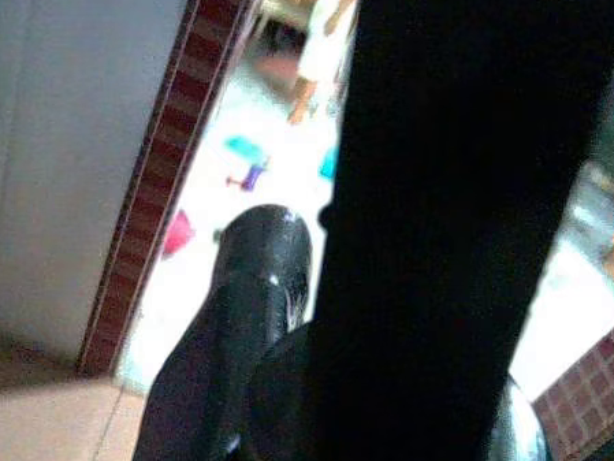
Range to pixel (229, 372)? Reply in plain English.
The camera is 68 mm from pixel (229, 372).
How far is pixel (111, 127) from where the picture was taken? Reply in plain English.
I'd estimate 703 mm.
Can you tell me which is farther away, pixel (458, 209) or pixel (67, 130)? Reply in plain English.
Pixel (67, 130), it's more distant.
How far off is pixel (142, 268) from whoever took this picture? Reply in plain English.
842 mm from the camera.
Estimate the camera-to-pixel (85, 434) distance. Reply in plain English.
It's about 864 mm away.
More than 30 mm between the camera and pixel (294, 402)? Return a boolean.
true
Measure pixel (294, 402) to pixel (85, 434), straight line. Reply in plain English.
About 928 mm, straight-line.
